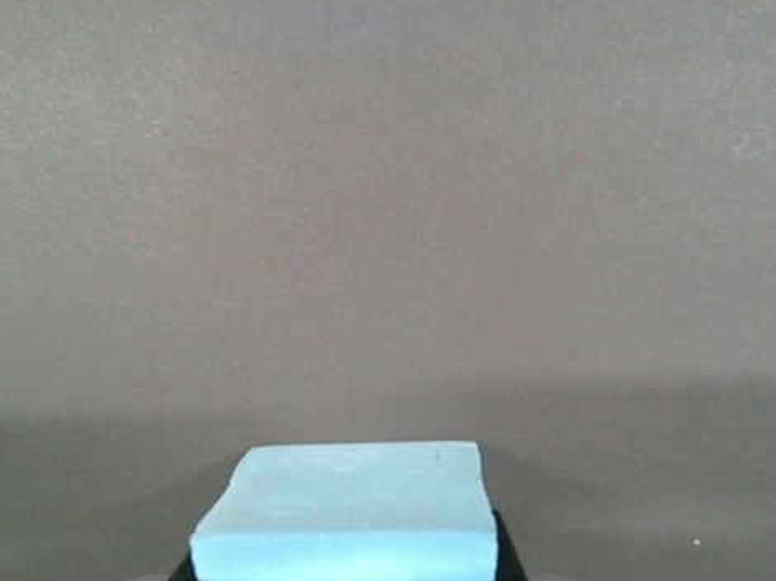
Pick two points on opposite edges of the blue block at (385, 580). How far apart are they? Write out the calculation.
Physical size ~ 5.7 cm
Endpoints: (198, 580), (492, 580)
Size in the image = 492 - 198 = 294 px
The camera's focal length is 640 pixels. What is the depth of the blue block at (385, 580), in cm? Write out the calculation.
Distance = focal length * physical size / size in the image = 640 * 5.7 / 294 = 12.4 cm
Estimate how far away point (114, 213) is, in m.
0.163
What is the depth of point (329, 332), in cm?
16.7
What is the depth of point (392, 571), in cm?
12.0
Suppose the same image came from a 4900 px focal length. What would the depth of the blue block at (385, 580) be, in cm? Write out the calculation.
Distance = focal length * physical size / size in the image = 4900 * 5.7 / 294 = 95.0 cm
